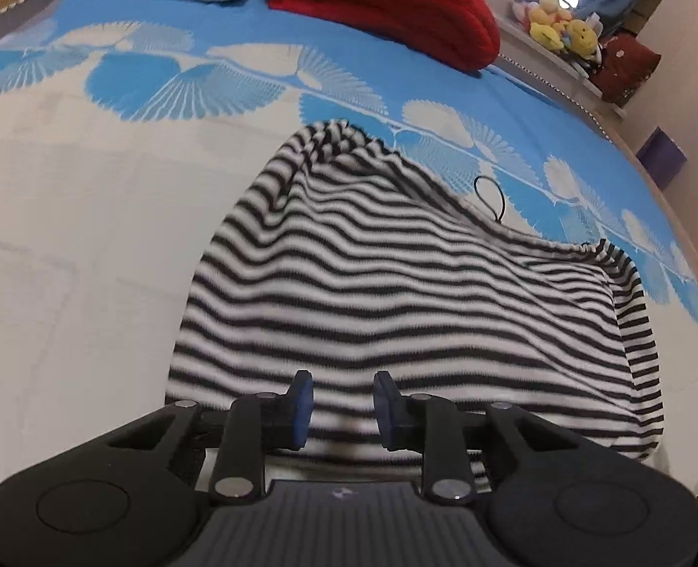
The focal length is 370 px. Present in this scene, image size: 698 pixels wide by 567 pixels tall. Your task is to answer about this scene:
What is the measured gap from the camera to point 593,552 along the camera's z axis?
36mm

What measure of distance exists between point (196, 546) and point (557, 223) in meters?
0.611

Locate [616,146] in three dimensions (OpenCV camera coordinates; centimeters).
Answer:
(110.7, -57.3, 115.5)

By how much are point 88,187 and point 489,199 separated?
47.7 cm

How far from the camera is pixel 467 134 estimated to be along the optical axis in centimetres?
57.2

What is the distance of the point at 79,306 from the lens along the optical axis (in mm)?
205

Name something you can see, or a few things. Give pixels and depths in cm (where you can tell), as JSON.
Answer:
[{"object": "black-and-white striped garment", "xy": [404, 296]}, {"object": "red folded blanket", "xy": [394, 3], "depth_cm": 65.6}, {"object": "bed", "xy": [56, 217], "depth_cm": 23.0}]

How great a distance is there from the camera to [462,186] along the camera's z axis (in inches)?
18.25

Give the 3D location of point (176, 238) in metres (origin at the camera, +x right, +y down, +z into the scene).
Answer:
(-0.134, -0.036, 0.265)

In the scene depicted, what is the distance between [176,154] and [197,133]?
4.1 centimetres

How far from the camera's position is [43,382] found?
16.9cm

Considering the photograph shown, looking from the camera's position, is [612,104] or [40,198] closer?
[40,198]

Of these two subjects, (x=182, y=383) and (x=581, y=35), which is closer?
(x=182, y=383)

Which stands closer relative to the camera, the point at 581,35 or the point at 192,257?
the point at 192,257

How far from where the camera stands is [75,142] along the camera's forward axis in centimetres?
27.4

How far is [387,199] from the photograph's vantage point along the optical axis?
0.302 m

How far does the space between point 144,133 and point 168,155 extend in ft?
0.156

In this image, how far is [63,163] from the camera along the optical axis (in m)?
0.258
